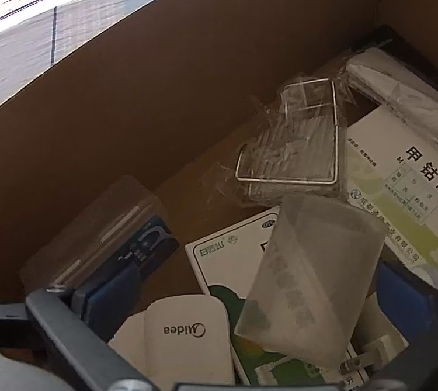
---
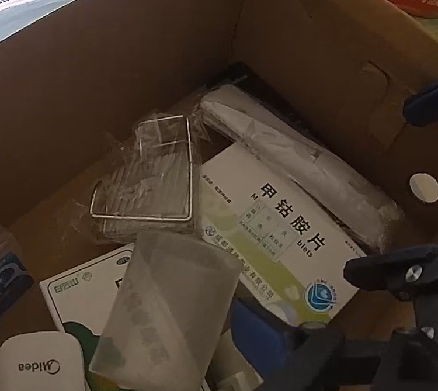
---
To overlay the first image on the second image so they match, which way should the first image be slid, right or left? Left
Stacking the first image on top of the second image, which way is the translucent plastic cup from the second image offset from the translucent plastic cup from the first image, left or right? Left
